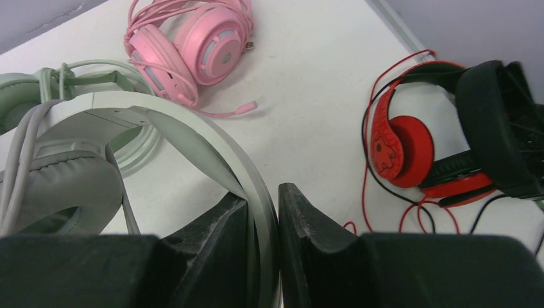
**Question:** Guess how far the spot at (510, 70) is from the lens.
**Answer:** 0.35 m

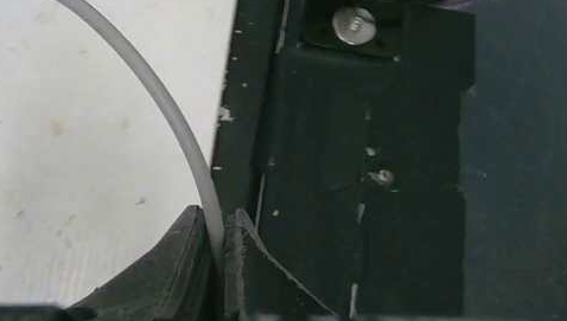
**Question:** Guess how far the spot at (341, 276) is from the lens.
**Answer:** 0.32 m

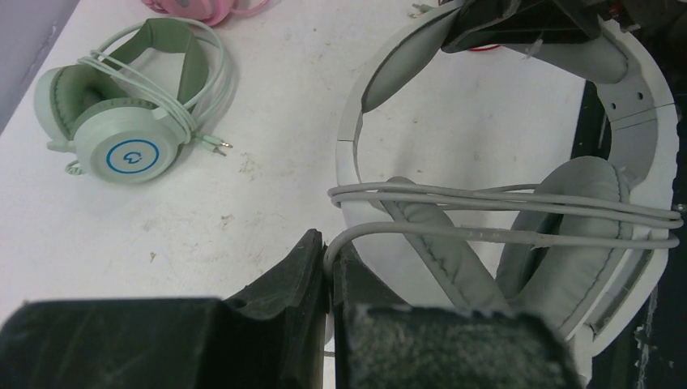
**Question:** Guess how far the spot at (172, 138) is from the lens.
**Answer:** 0.39 m

